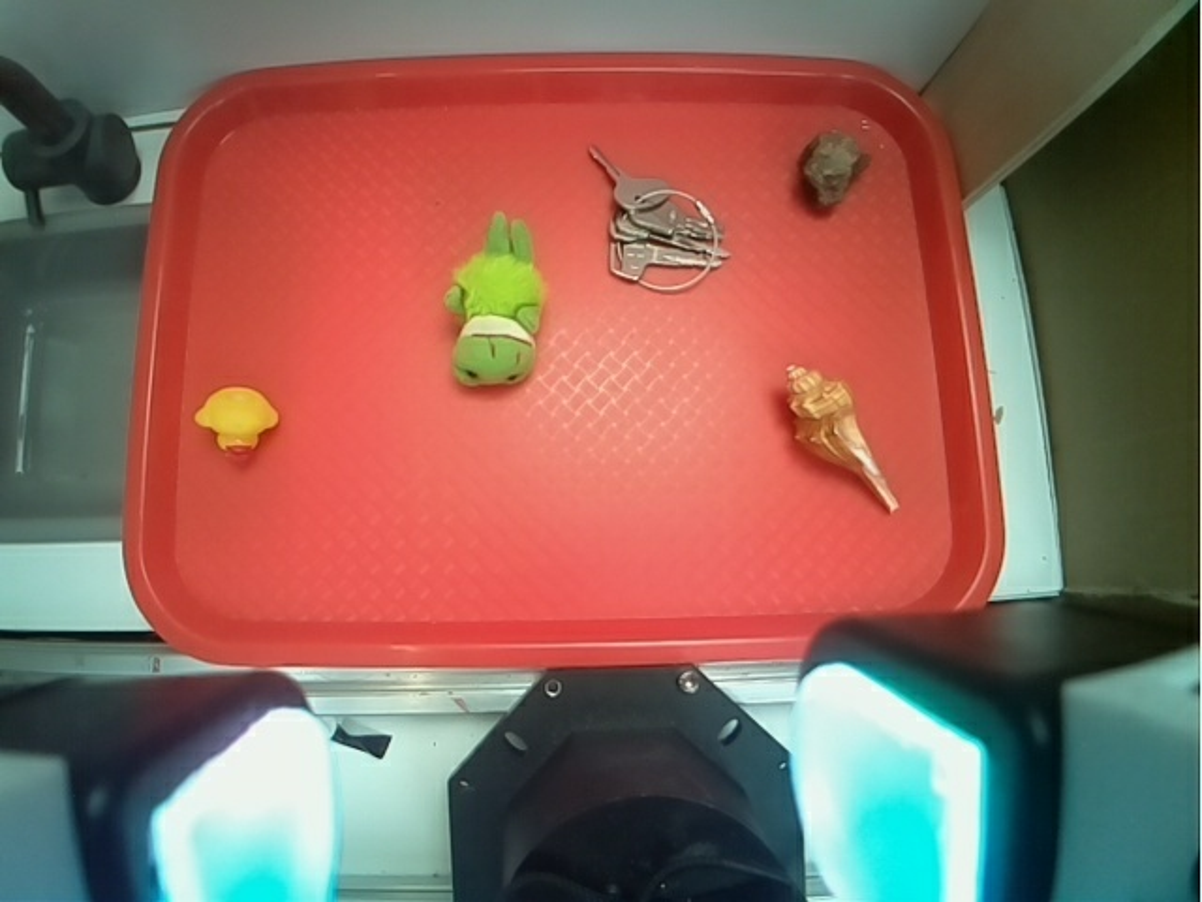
The range from the camera to the rock is 296 millimeters.
The span of the rock from edge to edge is 29 millimeters.
